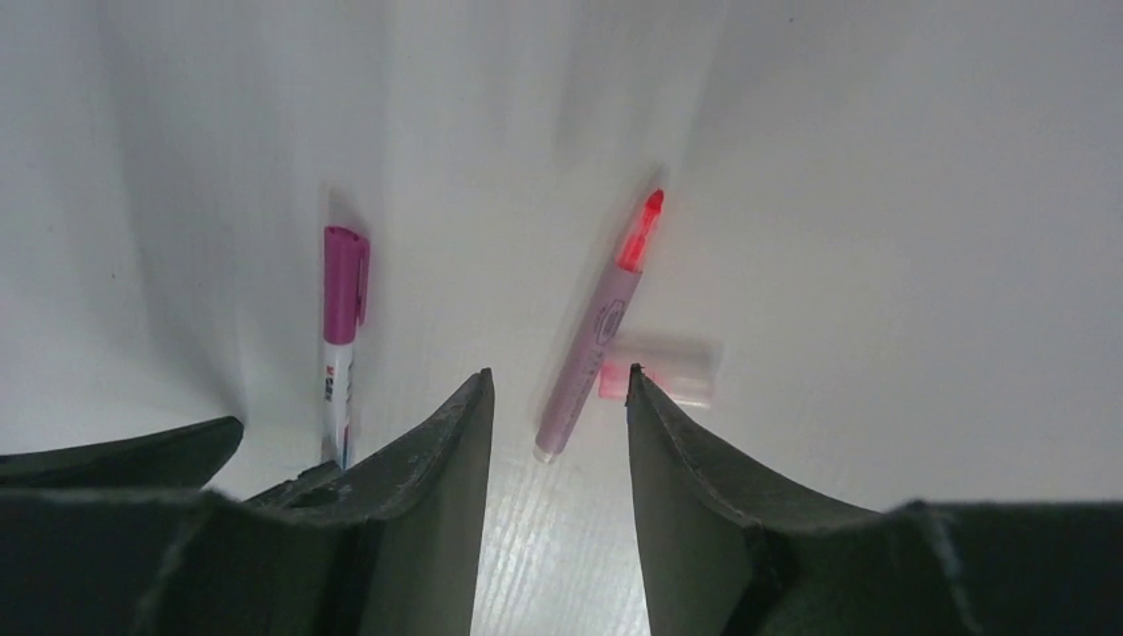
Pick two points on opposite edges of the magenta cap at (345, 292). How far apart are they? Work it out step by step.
Real size ≈ 4.1 cm
Edges: (345, 344), (347, 230)
Size in pixels = sqrt((347 - 345)^2 + (344 - 230)^2) = 114 px
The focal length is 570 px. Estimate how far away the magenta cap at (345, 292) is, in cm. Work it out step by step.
Distance from the camera = focal length * real size / size in pixels = 570 * 4.1 / 114 = 20.5 cm
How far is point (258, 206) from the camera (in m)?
0.196
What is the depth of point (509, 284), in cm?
19.5
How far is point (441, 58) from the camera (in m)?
0.170
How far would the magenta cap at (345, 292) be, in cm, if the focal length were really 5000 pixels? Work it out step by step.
Distance from the camera = focal length * real size / size in pixels = 5000 * 4.1 / 114 = 179.8 cm
